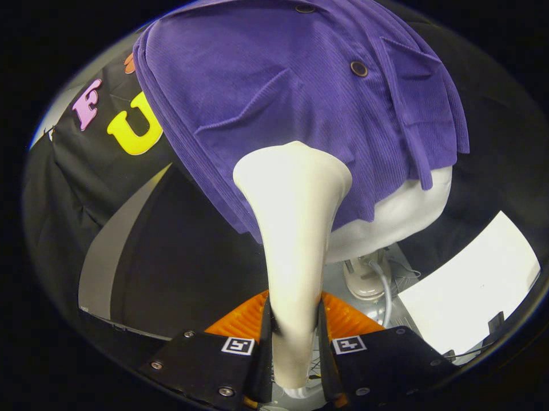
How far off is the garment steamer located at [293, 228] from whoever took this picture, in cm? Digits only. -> 12.0
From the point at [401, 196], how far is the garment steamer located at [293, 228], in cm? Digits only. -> 19.6
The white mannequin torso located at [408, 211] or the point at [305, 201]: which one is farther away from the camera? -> white mannequin torso located at [408, 211]
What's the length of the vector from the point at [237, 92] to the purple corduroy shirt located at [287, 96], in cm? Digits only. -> 4.6
